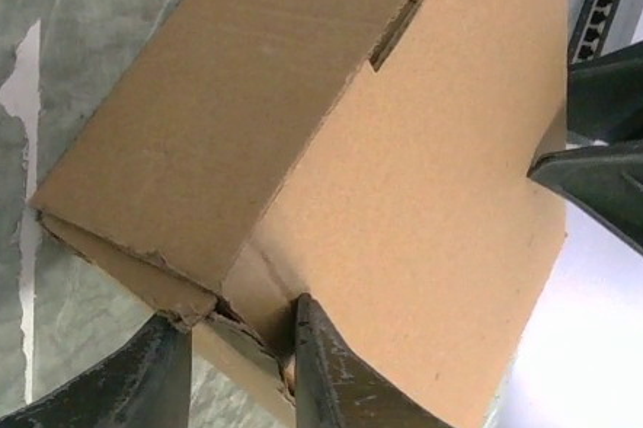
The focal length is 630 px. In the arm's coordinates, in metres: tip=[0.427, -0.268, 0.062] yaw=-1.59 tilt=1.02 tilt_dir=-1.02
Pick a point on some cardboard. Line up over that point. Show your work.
Cardboard: at (326, 118)
Spot straight below the gripper: (112, 256)
Gap right in the image: about 0.010 m
Gap up in the image: about 0.045 m
Image right, in the arm's axes = (cos(yaw), sin(yaw)) = (cos(-1.59), sin(-1.59)) = (-0.019, -1.000)
Image up, in the arm's axes = (-sin(yaw), cos(yaw)) = (1.000, -0.019)
Move = gap right * image right + gap up * image up = 0.010 * (-0.019, -1.000) + 0.045 * (1.000, -0.019) = (0.045, -0.011) m
Target = tip + move = (0.427, -0.268) + (0.045, -0.011) = (0.472, -0.279) m
Length of the move = sqrt(0.045^2 + (-0.011)^2) = 0.046 m
Lined up before moving (within 0.02 m)? 0.046 >= 0.02, so no
